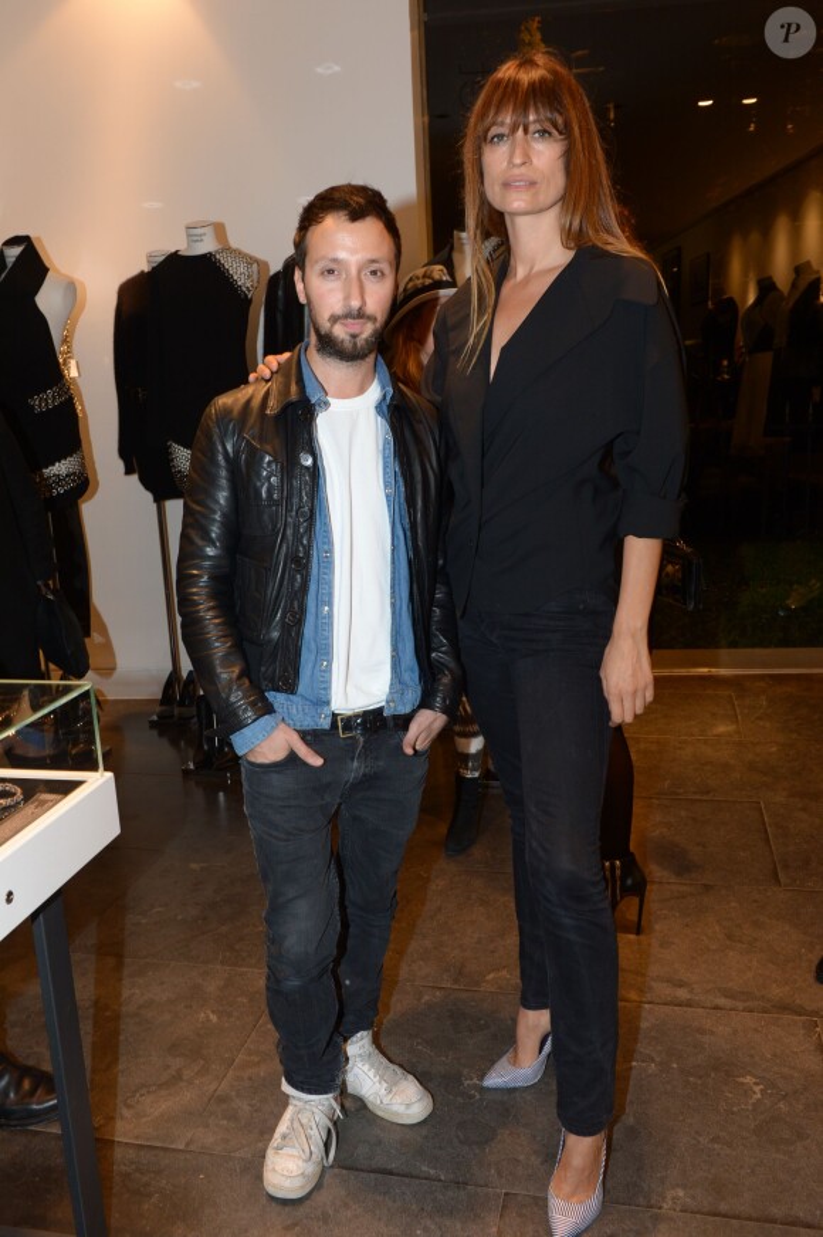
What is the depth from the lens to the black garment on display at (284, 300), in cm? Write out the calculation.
Edge pixels: (288, 257), (285, 353)
Actual size across the line of sight ≈ 33.6 cm
Size in the image = √((288 - 285)² + (353 - 257)²) = 96 px
Focal length ≈ 1120 px
Depth = focal length × actual size / size in the image = 1120 × 33.6 / 96 = 392.0 cm
